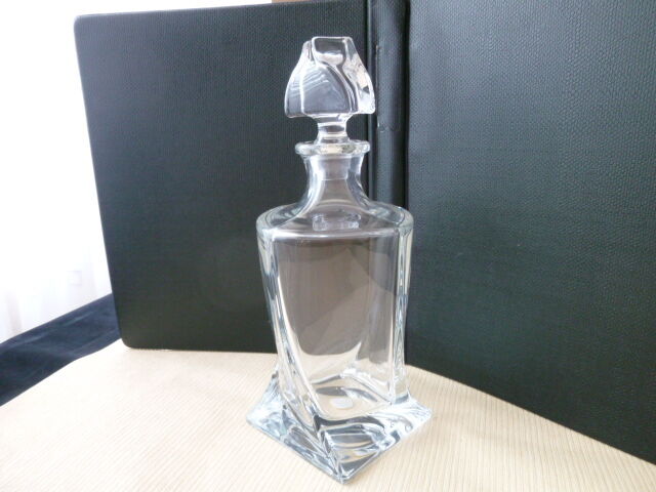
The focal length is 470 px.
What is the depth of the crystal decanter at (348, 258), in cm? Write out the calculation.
Edges: (342, 36), (342, 483)
True size ≈ 34.3 cm
Size in the image = 483 - 36 = 447 px
Depth = focal length × true size / size in the image = 470 × 34.3 / 447 = 36.1 cm
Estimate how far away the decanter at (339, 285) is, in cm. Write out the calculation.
Edges: (353, 41), (334, 479)
True size ≈ 33.6 cm
Size in the image = √((353 - 334)² + (479 - 41)²) = 438 px
Depth = focal length × true size / size in the image = 470 × 33.6 / 438 = 36.1 cm
